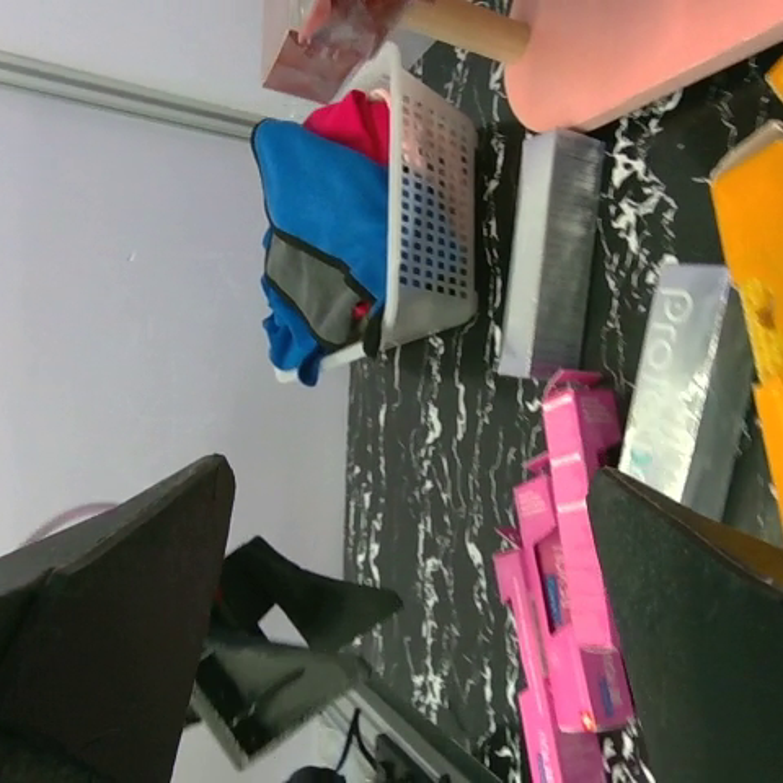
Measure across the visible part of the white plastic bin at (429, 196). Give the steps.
True span ≈ 21.8 cm
Edges: (407, 71), (439, 330)
Span in pixels = √((439 − 407)² + (330 − 71)²) = 261 px
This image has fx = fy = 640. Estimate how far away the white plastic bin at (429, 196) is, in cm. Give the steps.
Distance from the camera = focal length × true span / span in pixels = 640 × 21.8 / 261 = 53.5 cm
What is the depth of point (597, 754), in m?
0.415
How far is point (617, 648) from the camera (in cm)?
36.7
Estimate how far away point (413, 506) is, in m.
0.672
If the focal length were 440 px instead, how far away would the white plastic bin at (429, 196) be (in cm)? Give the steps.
Distance from the camera = focal length × true span / span in pixels = 440 × 21.8 / 261 = 36.8 cm
